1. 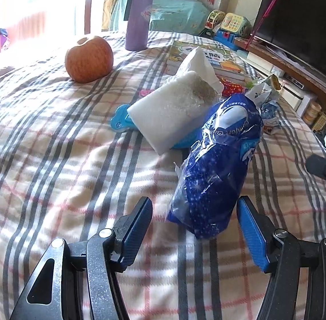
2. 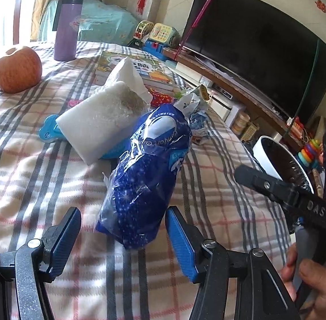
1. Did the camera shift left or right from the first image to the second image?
right
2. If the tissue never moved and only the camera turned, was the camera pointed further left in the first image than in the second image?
yes
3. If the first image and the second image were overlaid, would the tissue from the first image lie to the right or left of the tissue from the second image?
right
